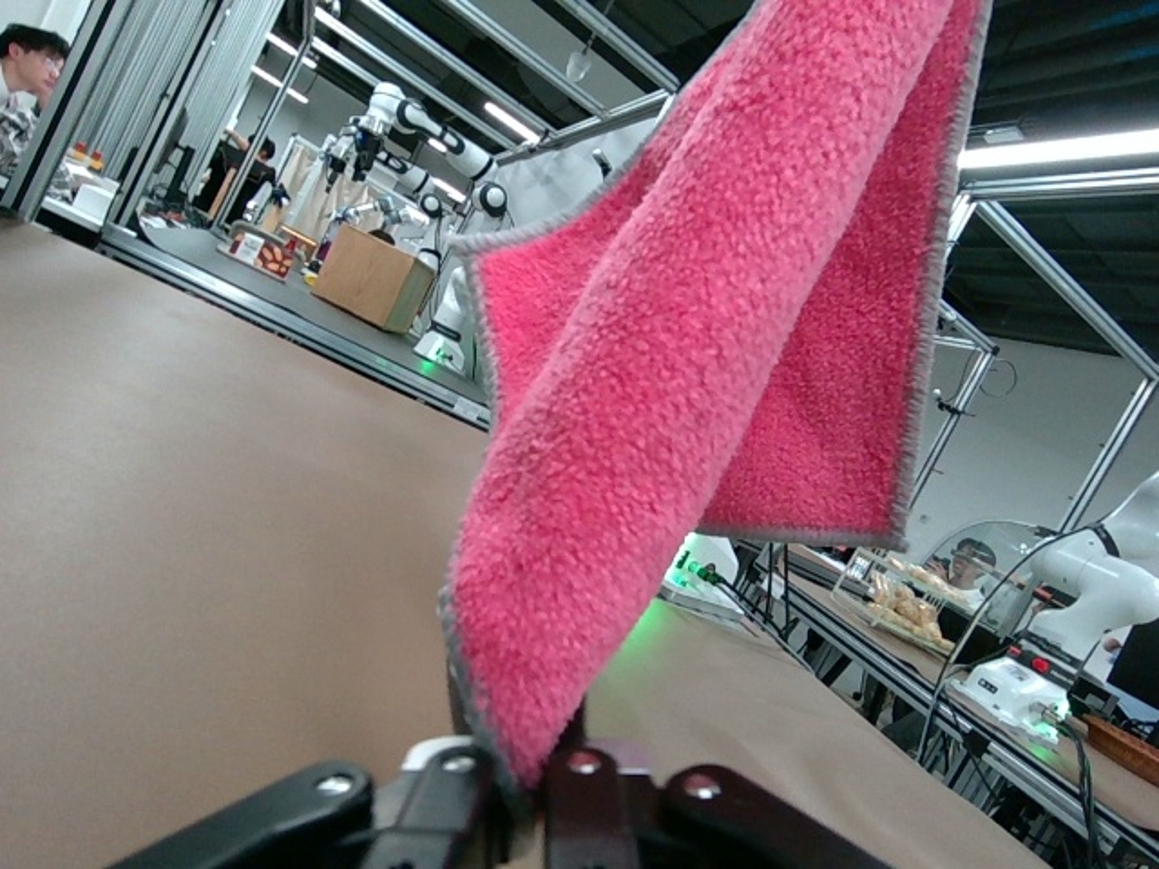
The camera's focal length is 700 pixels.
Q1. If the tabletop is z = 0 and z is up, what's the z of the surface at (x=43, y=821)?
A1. 0 mm.

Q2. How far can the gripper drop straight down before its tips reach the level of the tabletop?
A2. 127 mm.

